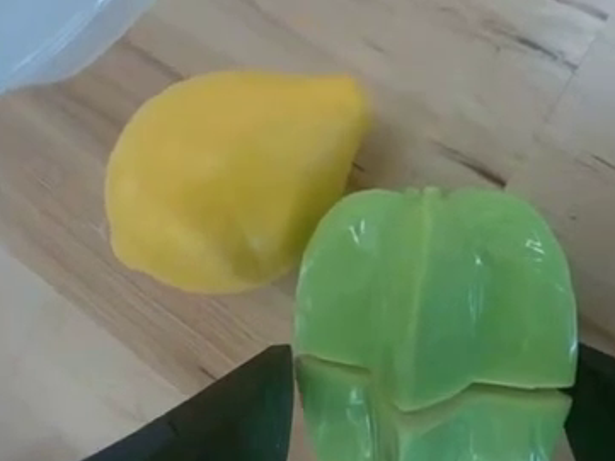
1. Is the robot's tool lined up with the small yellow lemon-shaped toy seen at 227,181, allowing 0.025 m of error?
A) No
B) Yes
A
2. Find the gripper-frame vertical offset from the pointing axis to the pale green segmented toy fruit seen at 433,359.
Up: 0.012 m.
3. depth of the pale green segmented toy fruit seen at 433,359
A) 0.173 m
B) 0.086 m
B
